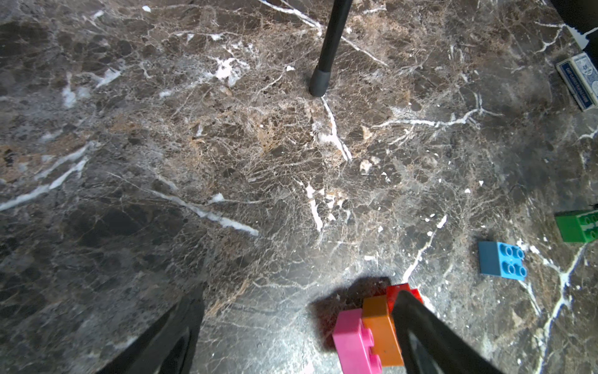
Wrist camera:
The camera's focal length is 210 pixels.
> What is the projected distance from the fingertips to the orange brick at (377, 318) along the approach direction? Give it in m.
~0.029 m.
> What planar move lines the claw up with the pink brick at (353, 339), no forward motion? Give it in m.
0.040 m to the right / 0.062 m down.
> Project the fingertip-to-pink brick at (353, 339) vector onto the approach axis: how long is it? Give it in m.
~0.017 m.
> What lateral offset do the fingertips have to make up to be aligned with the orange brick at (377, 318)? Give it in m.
0.059 m to the right.
